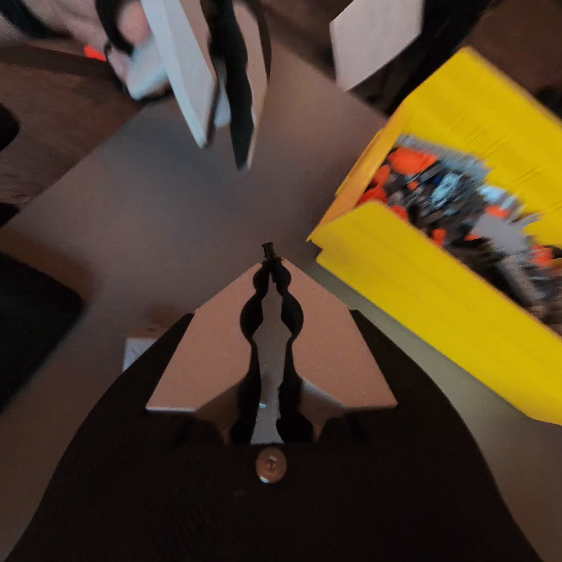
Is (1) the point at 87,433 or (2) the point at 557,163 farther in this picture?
(2) the point at 557,163

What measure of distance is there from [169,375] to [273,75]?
358 millimetres

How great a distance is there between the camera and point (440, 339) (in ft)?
0.756

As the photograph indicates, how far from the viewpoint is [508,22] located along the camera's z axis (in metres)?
2.526

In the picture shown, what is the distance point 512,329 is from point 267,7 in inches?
83.67

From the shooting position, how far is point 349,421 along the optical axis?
0.062m

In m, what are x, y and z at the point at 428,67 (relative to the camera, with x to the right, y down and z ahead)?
(0.621, -0.900, 1.126)

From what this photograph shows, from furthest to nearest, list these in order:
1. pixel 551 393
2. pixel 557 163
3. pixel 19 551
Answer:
1. pixel 557 163
2. pixel 551 393
3. pixel 19 551

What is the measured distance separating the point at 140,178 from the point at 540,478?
448 millimetres

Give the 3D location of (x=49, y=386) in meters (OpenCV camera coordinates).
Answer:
(-0.144, 0.066, 0.156)

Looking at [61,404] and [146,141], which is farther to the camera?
[146,141]

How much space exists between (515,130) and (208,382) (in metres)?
0.345

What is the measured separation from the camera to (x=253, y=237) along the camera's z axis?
0.232 meters

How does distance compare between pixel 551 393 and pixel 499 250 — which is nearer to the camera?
pixel 551 393

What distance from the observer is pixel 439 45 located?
3.473 feet

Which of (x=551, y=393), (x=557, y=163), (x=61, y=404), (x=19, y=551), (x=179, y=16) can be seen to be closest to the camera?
(x=19, y=551)

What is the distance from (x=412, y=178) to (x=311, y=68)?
19.8 cm

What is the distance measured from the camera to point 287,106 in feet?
0.977

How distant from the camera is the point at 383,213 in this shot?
0.148 metres

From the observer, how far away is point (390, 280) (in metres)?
0.200

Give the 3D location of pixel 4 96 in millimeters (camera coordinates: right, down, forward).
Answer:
(-1006, -666, 930)

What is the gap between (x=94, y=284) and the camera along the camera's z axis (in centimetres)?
18.2

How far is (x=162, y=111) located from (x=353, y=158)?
0.205 metres
